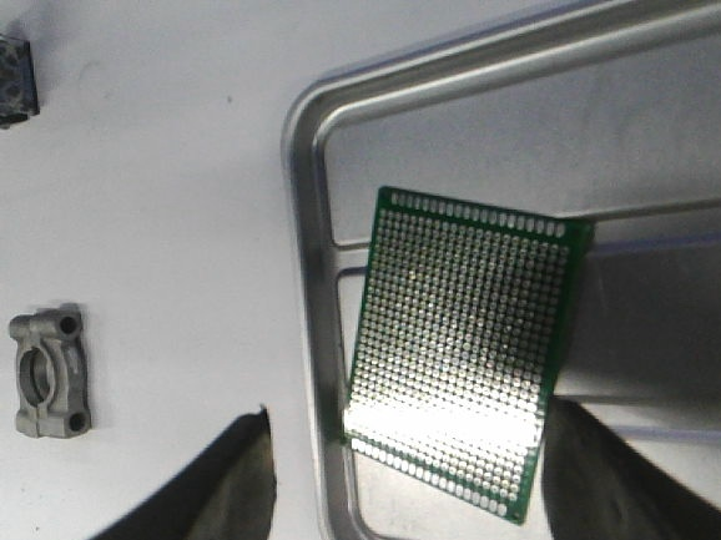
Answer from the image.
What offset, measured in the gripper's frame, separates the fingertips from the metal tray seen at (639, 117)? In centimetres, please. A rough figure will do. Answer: Right: 5cm, up: 6cm and forward: 5cm
